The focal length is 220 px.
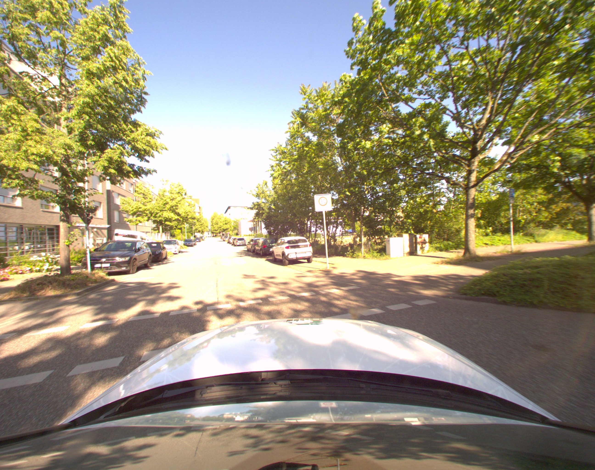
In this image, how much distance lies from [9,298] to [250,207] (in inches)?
993

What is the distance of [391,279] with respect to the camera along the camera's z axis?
698 cm

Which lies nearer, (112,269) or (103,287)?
(103,287)

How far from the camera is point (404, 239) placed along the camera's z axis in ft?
37.0

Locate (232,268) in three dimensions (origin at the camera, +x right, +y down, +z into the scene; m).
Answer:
(-3.56, 1.77, 11.43)

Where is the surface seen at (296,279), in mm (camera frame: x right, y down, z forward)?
(-187, 1563, 7759)

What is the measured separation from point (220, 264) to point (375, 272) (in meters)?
9.16

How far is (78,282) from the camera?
7167 mm

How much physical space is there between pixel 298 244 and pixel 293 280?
4202 mm

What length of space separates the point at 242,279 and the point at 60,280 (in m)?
5.45

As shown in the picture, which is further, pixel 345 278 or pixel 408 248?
pixel 408 248

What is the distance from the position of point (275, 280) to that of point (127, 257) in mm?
7663

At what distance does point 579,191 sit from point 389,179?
13205 mm

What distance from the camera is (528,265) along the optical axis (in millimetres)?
5175

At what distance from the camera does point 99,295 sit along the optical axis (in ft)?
21.2

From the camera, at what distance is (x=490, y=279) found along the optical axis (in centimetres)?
509

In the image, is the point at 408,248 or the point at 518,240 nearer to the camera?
the point at 408,248

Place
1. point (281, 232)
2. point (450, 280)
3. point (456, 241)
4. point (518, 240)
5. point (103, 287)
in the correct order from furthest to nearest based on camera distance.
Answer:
point (281, 232) > point (518, 240) > point (456, 241) > point (103, 287) > point (450, 280)

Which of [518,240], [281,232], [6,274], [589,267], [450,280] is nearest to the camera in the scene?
[589,267]

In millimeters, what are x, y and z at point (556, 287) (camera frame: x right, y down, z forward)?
(5152, 1072, 4496)

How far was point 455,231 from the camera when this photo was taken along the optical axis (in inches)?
512

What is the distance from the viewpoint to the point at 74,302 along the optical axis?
5.85m

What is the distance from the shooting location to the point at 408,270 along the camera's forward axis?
26.1 feet
